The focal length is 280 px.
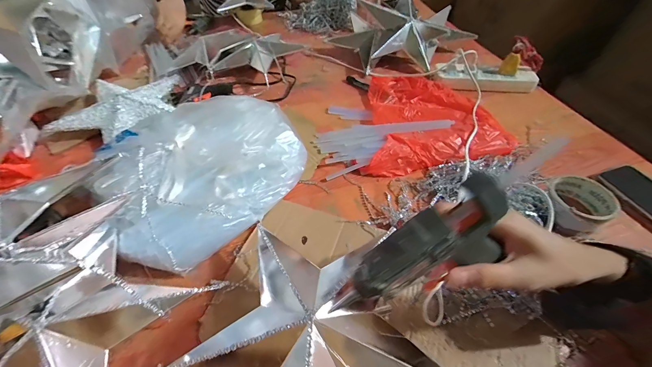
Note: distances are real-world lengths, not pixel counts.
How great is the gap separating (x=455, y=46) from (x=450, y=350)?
0.93m

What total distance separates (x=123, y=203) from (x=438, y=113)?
1.902 ft

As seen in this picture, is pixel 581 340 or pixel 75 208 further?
pixel 75 208

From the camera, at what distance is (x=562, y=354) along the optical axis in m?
0.31

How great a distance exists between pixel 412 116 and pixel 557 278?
43.9cm

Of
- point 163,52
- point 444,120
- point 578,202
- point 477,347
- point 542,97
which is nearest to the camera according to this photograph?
point 477,347

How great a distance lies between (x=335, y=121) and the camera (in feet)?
2.00

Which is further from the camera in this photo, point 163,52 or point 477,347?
point 163,52

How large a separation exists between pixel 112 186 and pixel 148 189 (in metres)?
0.05

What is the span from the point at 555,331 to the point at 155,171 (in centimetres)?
53.3

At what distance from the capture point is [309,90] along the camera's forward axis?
692 millimetres

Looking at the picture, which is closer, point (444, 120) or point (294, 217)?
point (294, 217)

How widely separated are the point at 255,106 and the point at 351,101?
268mm

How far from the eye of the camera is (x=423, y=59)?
2.427 feet

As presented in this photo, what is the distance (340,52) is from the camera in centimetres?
82.9

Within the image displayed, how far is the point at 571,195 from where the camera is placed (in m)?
0.46

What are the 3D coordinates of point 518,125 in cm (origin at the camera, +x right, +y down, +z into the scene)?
(45.5, -13.8, 66.5)

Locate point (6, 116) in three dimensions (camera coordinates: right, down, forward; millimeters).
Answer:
(-492, -104, 432)

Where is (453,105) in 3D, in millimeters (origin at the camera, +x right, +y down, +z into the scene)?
(277, -169, 611)

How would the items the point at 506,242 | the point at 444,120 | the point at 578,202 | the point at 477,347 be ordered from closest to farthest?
the point at 506,242 → the point at 477,347 → the point at 578,202 → the point at 444,120

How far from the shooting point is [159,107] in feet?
1.86

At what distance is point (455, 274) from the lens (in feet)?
0.66

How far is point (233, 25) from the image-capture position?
0.98 meters
